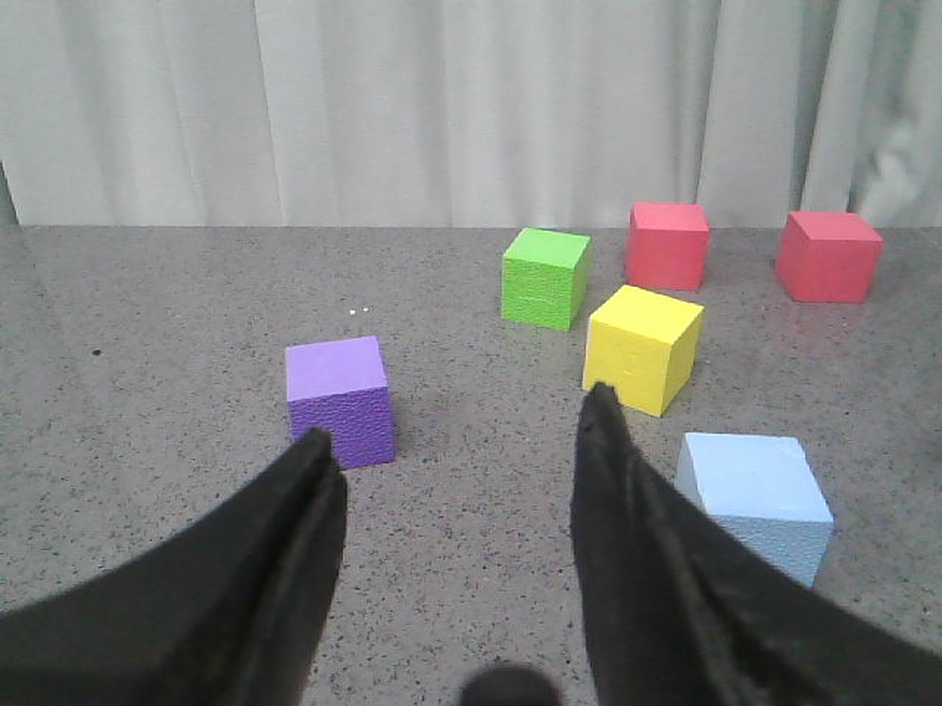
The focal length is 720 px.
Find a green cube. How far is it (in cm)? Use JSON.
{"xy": [548, 264], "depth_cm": 57.7}
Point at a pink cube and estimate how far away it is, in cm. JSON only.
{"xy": [829, 253], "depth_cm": 61.5}
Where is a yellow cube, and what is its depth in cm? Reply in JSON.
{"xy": [642, 331], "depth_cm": 48.4}
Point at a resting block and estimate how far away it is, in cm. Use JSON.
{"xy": [754, 484], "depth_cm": 36.6}
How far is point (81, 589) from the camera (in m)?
0.069
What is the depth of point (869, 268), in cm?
62.0
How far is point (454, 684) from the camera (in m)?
0.339
